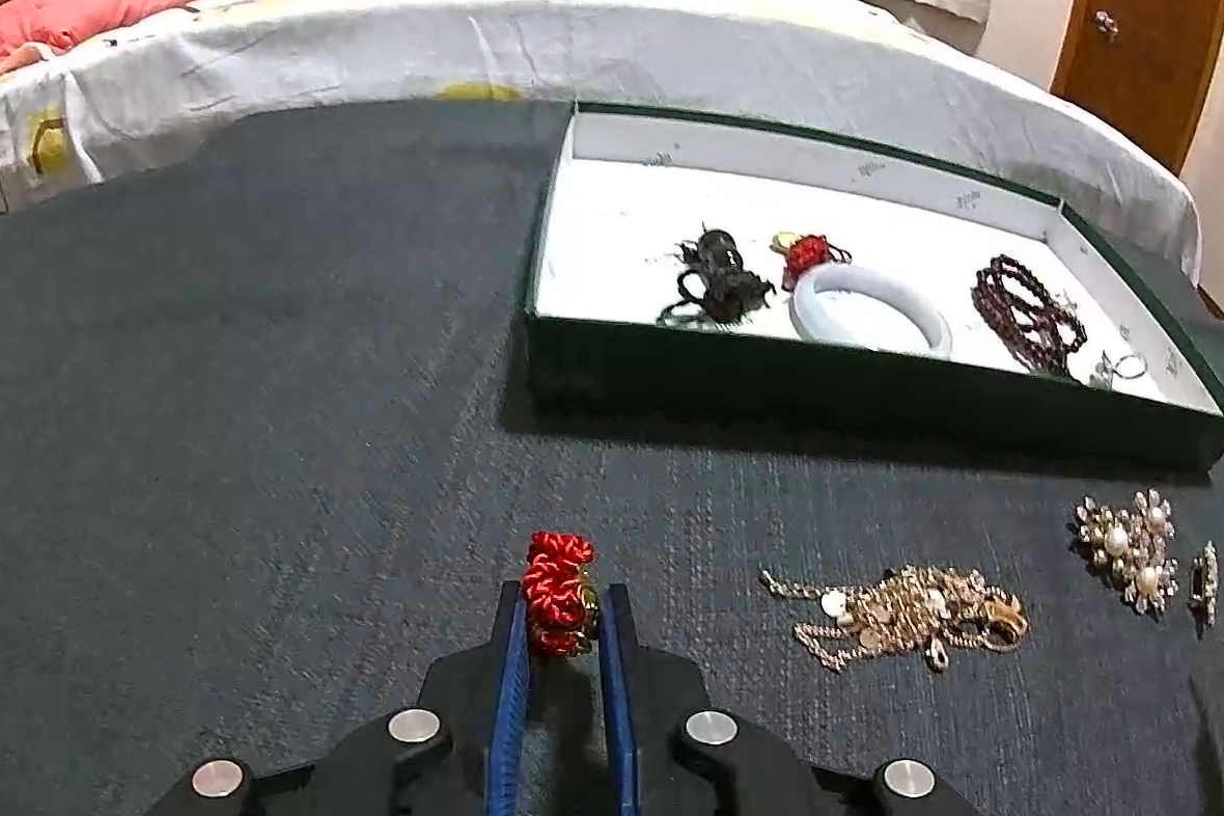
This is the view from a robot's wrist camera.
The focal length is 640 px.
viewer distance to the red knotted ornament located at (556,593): 11.5 centimetres
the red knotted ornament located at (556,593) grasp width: 1.3 centimetres
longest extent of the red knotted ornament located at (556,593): 2.3 centimetres
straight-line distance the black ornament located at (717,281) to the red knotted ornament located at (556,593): 15.3 centimetres
